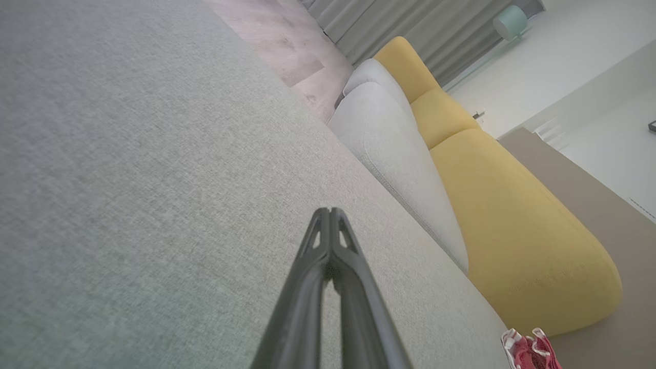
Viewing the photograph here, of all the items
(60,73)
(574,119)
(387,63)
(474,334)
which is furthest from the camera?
(387,63)

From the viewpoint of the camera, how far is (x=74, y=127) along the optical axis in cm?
12.3

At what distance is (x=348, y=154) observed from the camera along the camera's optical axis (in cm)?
39.4

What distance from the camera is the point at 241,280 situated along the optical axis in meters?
0.15

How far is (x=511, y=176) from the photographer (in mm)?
1003

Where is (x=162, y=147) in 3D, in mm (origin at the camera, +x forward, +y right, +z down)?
(153, -103, -30)

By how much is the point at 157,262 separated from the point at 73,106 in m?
0.10

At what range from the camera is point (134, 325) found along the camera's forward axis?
0.341ft

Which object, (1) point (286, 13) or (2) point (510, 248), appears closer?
(2) point (510, 248)

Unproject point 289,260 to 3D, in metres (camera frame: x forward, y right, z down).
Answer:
(0.178, -0.027, 0.046)

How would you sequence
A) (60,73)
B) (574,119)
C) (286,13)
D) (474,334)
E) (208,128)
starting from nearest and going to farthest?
(60,73) → (208,128) → (474,334) → (574,119) → (286,13)

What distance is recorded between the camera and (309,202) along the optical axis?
230 mm

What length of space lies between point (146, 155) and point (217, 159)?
45mm

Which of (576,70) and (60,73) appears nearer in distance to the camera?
(60,73)

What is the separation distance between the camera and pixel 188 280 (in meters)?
0.13

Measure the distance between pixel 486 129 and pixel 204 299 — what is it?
2264 mm

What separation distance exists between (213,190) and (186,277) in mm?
58

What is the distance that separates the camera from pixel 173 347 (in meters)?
0.11

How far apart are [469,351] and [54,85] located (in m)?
0.45

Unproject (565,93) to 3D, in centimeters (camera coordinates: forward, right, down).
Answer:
(152.2, 151.3, -65.3)

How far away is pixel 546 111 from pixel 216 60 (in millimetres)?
2064

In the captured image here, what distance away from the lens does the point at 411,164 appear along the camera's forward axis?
761 millimetres

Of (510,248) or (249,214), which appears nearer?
(249,214)
